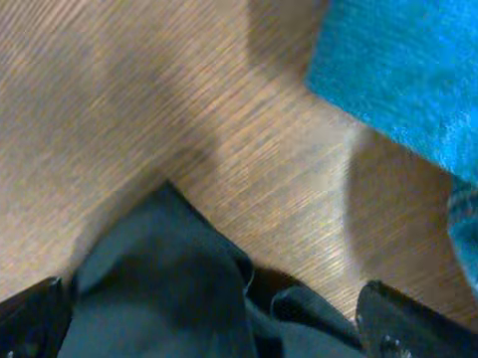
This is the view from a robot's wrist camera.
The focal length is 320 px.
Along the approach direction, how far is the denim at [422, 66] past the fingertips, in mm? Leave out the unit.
30
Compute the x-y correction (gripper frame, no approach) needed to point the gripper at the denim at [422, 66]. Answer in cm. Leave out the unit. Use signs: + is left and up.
-6.3, 6.2
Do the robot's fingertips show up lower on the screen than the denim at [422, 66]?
yes
